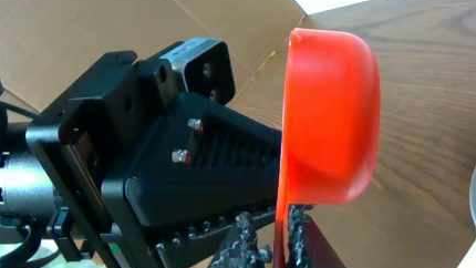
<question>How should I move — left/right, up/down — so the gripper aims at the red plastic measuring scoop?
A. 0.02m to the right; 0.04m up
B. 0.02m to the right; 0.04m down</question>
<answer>A</answer>
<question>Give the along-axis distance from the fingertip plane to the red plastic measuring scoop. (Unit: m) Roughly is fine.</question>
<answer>0.02m</answer>
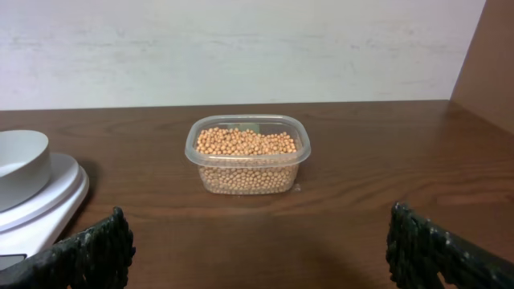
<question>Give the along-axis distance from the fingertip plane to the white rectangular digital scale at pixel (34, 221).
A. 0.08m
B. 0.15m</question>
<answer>B</answer>
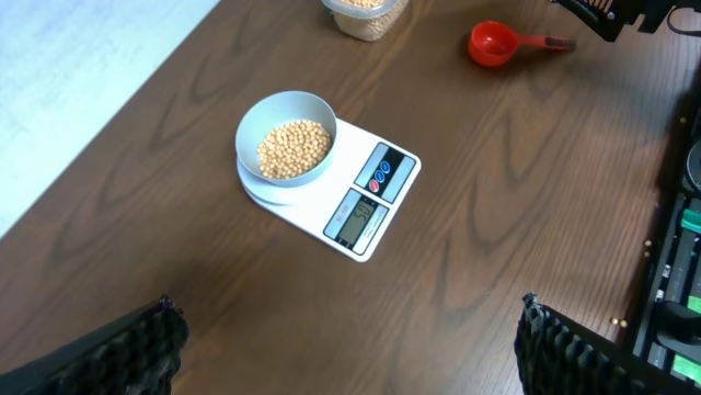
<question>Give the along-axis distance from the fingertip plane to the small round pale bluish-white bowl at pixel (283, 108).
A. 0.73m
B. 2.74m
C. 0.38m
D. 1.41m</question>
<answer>C</answer>
